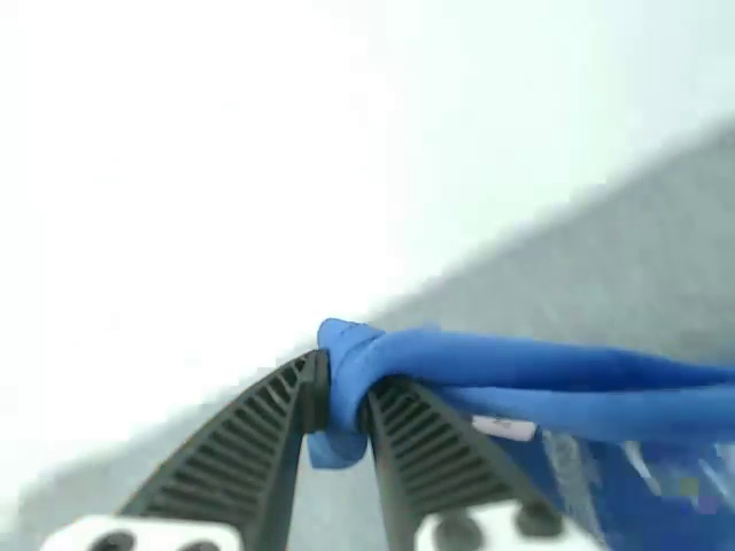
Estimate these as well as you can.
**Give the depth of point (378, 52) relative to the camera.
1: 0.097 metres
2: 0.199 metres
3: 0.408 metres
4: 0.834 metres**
3

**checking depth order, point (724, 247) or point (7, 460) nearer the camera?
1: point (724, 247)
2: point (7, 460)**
1

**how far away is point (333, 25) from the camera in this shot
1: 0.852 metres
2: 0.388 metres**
2

